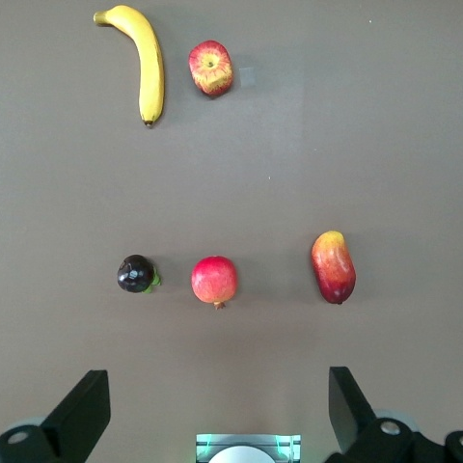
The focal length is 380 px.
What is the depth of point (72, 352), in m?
0.676
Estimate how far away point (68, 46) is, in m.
0.602
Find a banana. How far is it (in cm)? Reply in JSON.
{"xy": [124, 18], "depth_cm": 57.0}
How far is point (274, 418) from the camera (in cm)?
69.1
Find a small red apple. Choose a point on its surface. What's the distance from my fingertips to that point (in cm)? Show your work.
Where the fingertips would meet: at (221, 377), depth ≈ 16.4 cm
Small red apple: at (208, 58), depth ≈ 54.8 cm
Ahead = object depth − fingertip depth = 54.8 − 16.4 = 38.4 cm
Right of the fingertips ≈ -4.3 cm
Down from the fingertips ≈ -32.3 cm
Distance = √(ahead² + right² + down²) = √(38.4² + (-4.3)² + (-32.3)²) = 50.4 cm
